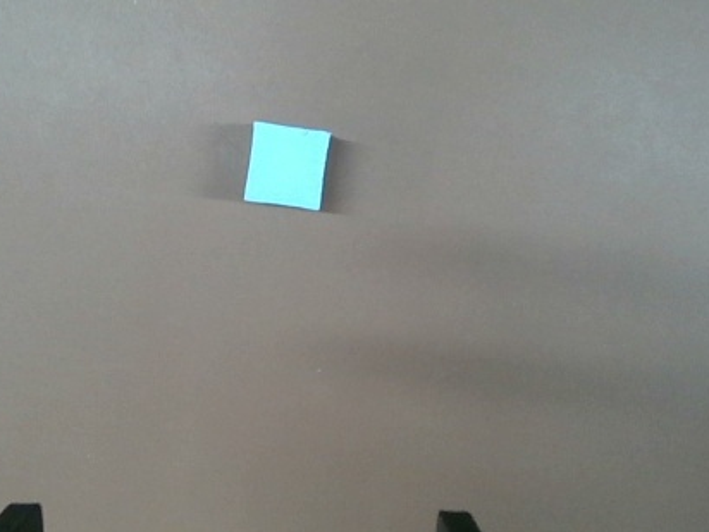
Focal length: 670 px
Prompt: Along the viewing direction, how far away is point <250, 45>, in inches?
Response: 21.5

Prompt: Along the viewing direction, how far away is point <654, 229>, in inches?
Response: 23.6

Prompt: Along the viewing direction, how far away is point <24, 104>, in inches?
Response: 21.2

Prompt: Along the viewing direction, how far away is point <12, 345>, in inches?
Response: 22.4

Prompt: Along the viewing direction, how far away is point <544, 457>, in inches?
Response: 24.6

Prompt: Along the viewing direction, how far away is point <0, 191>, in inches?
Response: 21.5

